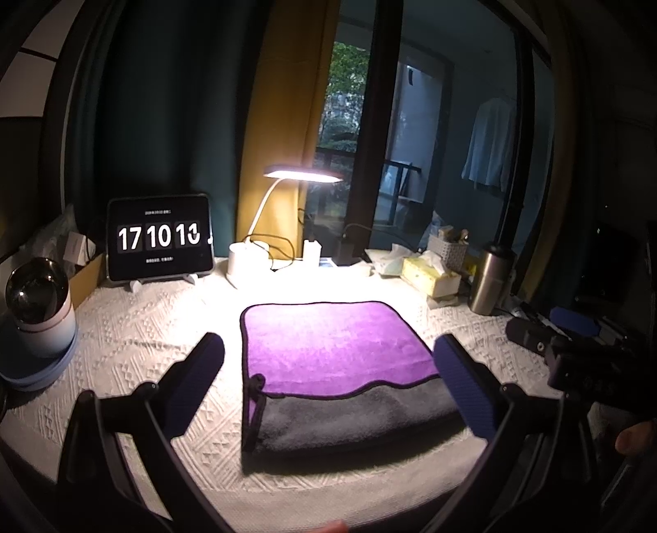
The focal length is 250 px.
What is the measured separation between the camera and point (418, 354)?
1.239ft

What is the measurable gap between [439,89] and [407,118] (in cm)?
55.4

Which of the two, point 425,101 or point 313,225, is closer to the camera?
point 313,225

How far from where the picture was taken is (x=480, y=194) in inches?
71.03

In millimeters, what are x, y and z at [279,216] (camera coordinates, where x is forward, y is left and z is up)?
(566, 109, 112)

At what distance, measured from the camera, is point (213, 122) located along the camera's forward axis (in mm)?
439

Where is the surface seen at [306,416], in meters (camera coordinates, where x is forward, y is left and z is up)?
(0.246, 0.023, -0.171)

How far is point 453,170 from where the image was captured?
2048 mm

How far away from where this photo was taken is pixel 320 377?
1.031 ft

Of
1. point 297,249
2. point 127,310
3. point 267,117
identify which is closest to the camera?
point 127,310

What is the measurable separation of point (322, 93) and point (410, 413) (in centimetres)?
59.5

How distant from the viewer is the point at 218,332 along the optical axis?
36.4 centimetres

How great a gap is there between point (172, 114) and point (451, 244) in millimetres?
778

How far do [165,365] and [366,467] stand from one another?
0.917 ft

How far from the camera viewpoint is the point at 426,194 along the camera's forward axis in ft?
7.627

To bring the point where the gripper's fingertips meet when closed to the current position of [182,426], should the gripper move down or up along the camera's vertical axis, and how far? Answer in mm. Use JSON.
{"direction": "down", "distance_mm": 24}

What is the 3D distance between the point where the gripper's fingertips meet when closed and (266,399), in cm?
18.4

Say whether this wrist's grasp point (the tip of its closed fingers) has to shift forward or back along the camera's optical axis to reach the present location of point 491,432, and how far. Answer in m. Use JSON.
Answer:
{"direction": "back", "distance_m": 0.074}

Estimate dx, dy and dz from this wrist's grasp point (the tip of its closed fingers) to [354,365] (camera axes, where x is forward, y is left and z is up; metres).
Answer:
(0.213, -0.041, -0.113)

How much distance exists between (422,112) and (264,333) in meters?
2.731

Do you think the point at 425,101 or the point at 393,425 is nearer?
the point at 393,425

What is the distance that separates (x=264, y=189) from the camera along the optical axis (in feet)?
1.733

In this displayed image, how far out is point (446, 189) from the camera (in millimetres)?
2168

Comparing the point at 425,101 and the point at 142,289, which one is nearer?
the point at 142,289

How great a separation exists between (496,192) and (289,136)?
1873mm

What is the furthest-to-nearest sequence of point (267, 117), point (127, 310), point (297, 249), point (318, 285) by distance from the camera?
point (297, 249)
point (318, 285)
point (267, 117)
point (127, 310)

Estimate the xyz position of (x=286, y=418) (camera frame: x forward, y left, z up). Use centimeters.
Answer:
(23.3, 4.4, -16.7)
